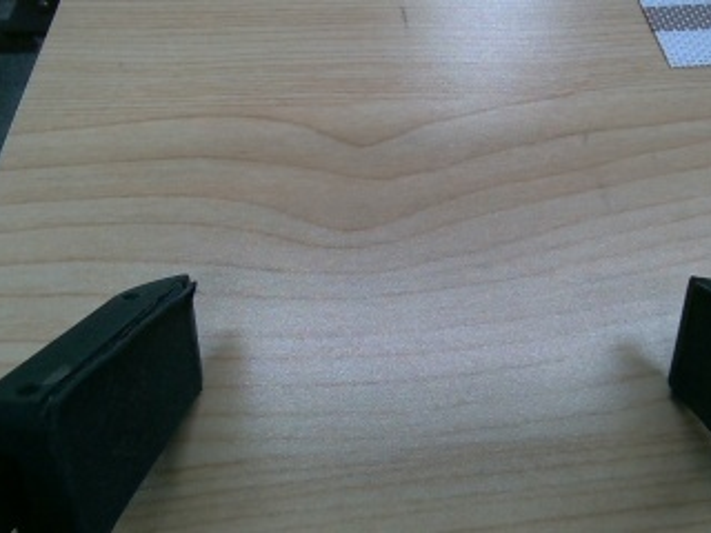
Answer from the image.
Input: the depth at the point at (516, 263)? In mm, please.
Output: 104 mm
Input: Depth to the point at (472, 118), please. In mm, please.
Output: 123 mm
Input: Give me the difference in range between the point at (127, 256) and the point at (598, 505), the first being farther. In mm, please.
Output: 29 mm
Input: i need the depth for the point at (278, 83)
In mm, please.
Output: 133 mm
